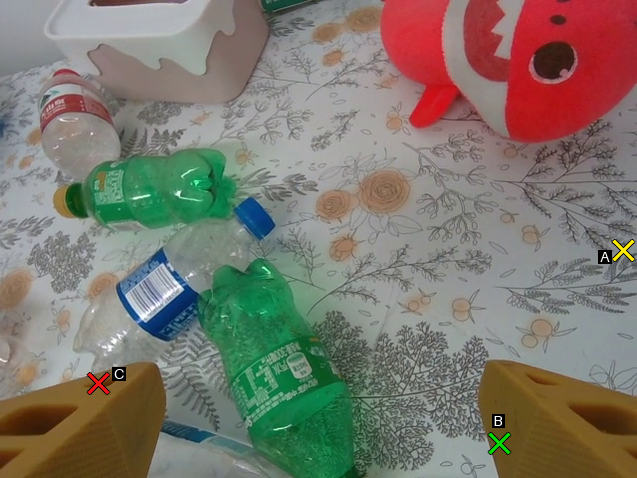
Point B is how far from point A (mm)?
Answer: 221 millimetres
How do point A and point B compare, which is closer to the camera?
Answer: Point B
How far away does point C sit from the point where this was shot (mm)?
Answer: 79 millimetres
